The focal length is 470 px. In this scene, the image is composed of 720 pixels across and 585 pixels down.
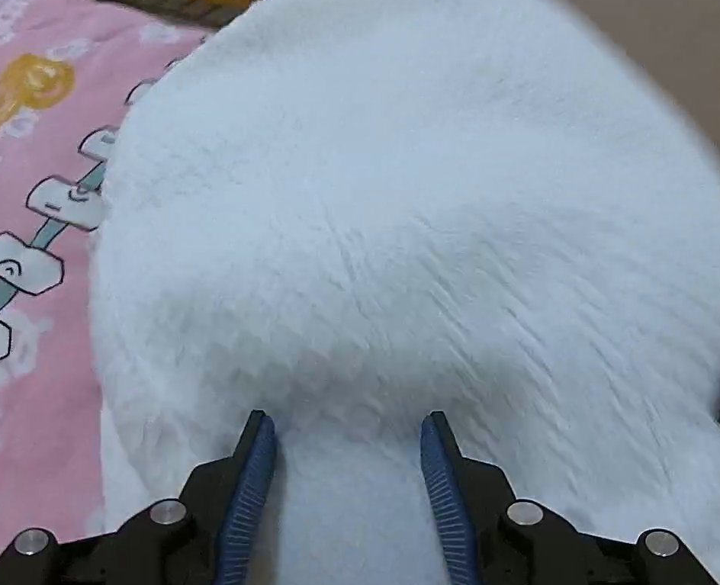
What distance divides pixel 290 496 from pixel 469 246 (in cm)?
6.9

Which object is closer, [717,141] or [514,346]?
[514,346]

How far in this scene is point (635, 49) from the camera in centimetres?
72.1

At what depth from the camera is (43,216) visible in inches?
10.53

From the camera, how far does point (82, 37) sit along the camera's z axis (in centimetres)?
37.5

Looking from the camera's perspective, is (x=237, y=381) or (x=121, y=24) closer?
(x=237, y=381)

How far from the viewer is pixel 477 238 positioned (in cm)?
10.4

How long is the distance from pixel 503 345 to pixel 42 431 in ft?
0.786

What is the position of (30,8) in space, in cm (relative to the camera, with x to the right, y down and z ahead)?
(-40.3, -36.0, 39.2)

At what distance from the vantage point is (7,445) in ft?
0.640

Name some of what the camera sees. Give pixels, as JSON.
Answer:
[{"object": "white knitted garment", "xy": [422, 233]}]

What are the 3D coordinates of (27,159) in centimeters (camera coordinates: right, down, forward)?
(-26.0, -10.8, 28.9)

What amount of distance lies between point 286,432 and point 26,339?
219 mm

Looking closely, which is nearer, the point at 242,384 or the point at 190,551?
the point at 190,551

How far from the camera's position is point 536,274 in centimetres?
10.1

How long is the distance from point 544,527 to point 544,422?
33 mm

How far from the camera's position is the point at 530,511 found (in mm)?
66

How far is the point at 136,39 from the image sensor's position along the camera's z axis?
38.2cm
